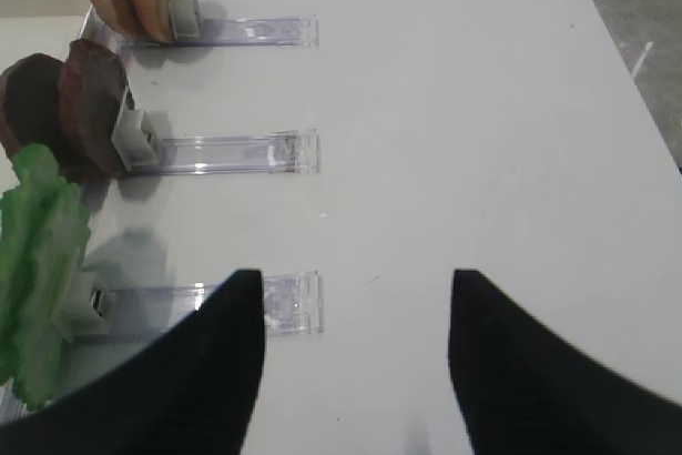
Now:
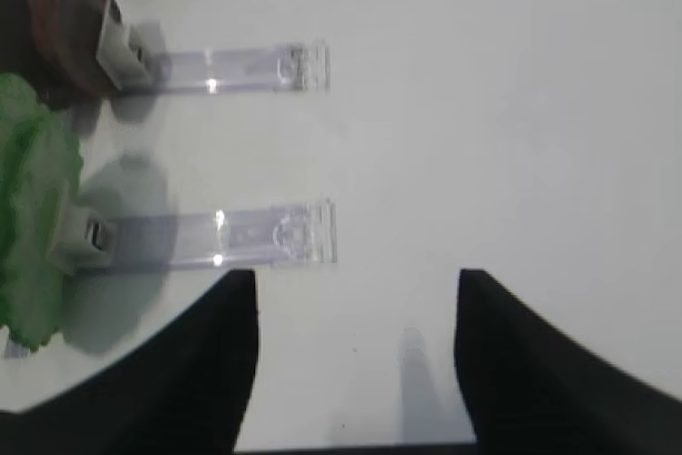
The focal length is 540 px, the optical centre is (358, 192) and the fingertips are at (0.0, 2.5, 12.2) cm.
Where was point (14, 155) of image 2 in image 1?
[38, 214]
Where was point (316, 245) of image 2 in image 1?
[304, 315]
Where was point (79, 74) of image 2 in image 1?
[95, 152]
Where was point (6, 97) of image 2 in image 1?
[36, 162]
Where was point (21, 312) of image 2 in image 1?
[27, 363]
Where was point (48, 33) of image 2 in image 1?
[73, 114]
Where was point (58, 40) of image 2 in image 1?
[81, 120]
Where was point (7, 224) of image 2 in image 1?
[26, 275]
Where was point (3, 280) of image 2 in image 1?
[18, 327]
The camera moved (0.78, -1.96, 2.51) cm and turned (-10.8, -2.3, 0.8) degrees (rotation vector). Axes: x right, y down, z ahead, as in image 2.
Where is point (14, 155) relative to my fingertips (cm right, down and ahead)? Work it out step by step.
Match in image 1: (38, 214)
Lens distortion: small
With the camera's turn undone = (38, 214) rotated by (10.8, 2.3, -0.8) degrees = (63, 117)
Parallax in x = 63 − 14 = 49 px
Pixels from centre = 63 − 358 = -295 px
Depth = (focal length × move right − pixels from centre × move ahead) ÷ parallax = (540 × 0.78 − (-295) × 2.51) ÷ 49 = (421.2 − (-740.45)) ÷ 49 = 1161.65 ÷ 49 = 23.7 cm
Right of the camera ≈ -14.9 cm
Down from the camera ≈ -1.6 cm
From the fingertips = (right, down, depth) − fingertips = (-14.9, -1.6, 23.7) − (0.0, 2.5, 12.2) = (-14.9, -4.1, 11.5) cm
Between the fingers? no
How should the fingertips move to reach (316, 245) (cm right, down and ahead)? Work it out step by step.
Match in image 1: (304, 315)
Lens distortion: small
With the camera's turn undone = (304, 315) rotated by (10.8, 2.3, -0.8) degrees = (328, 211)
Parallax in y = 211 − 245 = -34 px
Pixels from centre = 211 − 192 = 19 px
Depth = (focal length × move down − pixels from centre × move ahead) ÷ parallax = (540 × (-1.96) − 19 × 2.51) ÷ (-34) = (-1058.4 − 47.69) ÷ (-34) = -1106.09 ÷ (-34) = 32.5 cm
Right of the camera = (x − centre x) × depth ÷ focal length = (316 − 358) × 32.5 ÷ 540 = -2.5 cm
Down from the camera = (y − centre y) × depth ÷ focal length = (245 − 192) × 32.5 ÷ 540 = 3.2 cm
From the fingertips = (right, down, depth) − fingertips = (-2.5, 3.2, 32.5) − (0.0, 2.5, 12.2) = (-2.5, 0.7, 20.3) cm
Between the fingers? no
